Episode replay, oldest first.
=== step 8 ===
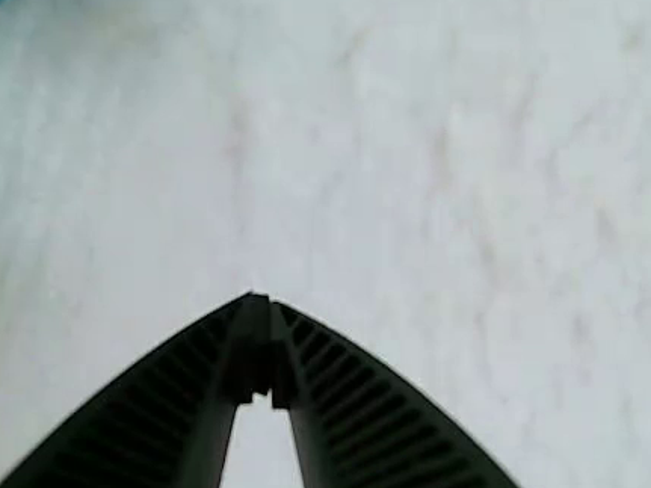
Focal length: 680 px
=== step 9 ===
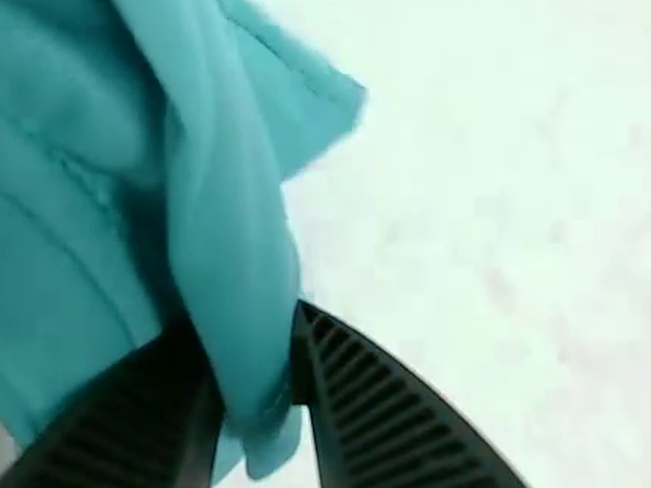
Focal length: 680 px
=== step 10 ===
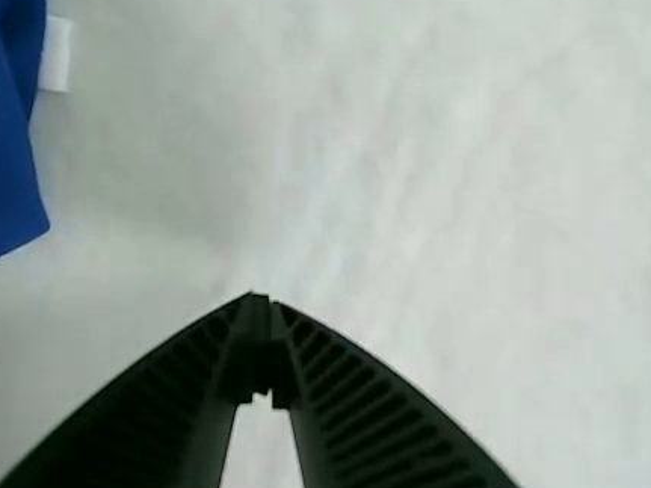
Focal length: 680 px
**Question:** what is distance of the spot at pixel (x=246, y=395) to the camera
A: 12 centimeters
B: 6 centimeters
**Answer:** A

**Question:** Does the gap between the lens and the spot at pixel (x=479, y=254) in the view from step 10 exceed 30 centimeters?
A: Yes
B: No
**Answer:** B

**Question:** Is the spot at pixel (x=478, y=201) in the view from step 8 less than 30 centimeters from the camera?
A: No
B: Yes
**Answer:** B

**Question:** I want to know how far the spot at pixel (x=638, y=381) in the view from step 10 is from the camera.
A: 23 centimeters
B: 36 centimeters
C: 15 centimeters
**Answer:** C

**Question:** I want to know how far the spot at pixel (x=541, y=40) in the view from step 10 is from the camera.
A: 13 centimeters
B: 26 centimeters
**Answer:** A

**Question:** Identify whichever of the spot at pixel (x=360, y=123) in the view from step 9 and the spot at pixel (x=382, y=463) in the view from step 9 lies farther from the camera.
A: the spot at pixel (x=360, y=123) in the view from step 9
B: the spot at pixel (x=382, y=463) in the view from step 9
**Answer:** A

